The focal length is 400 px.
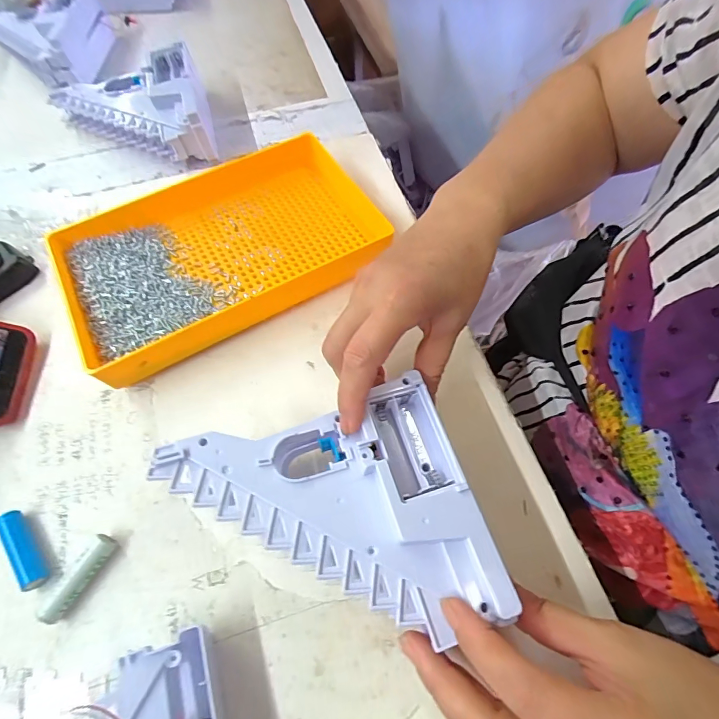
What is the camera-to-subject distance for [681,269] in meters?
0.203

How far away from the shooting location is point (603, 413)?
0.272m

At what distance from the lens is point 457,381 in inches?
12.27

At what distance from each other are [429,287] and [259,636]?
0.721ft

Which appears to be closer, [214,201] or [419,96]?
[214,201]

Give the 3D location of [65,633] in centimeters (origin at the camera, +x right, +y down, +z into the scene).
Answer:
(-17.0, 15.8, 23.3)

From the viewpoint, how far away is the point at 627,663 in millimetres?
176

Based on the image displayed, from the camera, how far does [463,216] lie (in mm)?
242

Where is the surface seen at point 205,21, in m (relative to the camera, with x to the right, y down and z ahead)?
(-0.205, -0.450, 0.538)

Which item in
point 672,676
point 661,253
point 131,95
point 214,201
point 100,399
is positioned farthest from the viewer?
point 131,95

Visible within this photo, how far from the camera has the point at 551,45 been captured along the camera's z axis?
514 millimetres

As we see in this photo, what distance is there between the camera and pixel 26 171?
16.41 inches

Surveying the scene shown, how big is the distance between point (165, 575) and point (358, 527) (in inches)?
5.12

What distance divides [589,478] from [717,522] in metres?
0.088

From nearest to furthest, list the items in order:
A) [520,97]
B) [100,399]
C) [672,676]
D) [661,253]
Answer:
1. [672,676]
2. [661,253]
3. [100,399]
4. [520,97]

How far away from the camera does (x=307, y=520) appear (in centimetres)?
21.3

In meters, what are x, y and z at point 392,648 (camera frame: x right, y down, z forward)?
(0.019, 0.163, 0.227)

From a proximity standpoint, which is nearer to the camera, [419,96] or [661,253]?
[661,253]

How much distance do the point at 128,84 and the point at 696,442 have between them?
0.572m

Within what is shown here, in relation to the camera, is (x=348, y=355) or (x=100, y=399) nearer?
(x=348, y=355)

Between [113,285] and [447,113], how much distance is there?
2.438 feet

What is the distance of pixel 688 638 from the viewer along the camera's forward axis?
0.269 metres

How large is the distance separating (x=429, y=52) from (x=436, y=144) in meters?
0.184
